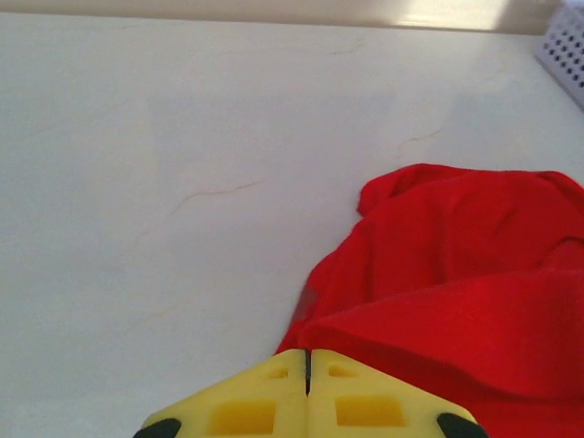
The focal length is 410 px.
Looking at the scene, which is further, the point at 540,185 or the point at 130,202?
the point at 540,185

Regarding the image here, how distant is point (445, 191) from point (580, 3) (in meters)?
0.433

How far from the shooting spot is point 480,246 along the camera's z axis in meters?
0.350

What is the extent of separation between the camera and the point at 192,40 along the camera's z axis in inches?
19.98

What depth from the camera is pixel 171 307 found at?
0.310 m

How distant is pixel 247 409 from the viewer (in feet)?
0.239

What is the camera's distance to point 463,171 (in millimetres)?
424

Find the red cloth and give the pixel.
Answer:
[493,282]

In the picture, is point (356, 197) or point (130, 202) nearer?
point (130, 202)

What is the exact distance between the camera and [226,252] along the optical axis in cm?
34.3

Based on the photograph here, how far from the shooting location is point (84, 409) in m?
0.263

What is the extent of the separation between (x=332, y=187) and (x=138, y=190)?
7.02 inches

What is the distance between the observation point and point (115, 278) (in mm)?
317

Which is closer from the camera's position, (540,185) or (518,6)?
(540,185)

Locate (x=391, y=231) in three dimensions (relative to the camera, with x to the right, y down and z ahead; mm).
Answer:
(81, 10, 336)

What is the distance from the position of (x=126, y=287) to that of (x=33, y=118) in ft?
0.692

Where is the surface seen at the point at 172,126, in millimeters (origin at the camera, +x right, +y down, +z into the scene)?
(-120, -93, 419)

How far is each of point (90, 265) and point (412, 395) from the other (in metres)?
0.306
